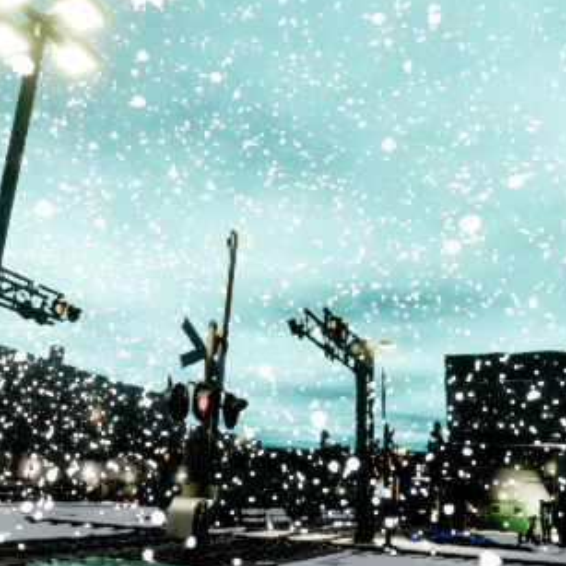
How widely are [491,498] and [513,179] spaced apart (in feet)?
162

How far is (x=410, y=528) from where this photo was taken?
42075 mm

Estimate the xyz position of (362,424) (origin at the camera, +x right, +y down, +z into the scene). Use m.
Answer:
(3.65, 6.77, 27.57)

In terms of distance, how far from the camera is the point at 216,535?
25.3 metres

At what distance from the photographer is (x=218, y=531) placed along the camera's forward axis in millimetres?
27725

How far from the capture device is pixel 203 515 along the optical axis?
10.3 meters

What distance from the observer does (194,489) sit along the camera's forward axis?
11041mm

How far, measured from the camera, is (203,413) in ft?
35.8

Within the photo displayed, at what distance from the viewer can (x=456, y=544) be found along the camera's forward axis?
88.7 ft

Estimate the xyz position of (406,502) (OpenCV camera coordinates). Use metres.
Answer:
(7.02, 12.74, 33.66)

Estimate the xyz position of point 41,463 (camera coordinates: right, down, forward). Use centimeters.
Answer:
(-2647, 1990, 6256)

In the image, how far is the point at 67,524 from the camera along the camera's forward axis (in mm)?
29725

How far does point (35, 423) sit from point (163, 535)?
1537 inches

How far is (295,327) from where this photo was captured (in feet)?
74.9
